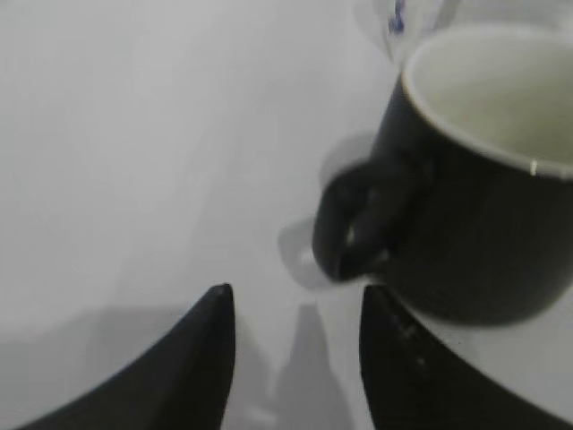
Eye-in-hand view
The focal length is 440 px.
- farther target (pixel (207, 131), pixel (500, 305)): pixel (207, 131)
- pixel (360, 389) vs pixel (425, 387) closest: pixel (425, 387)
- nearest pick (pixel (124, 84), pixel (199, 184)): pixel (199, 184)
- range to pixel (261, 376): 156 millimeters
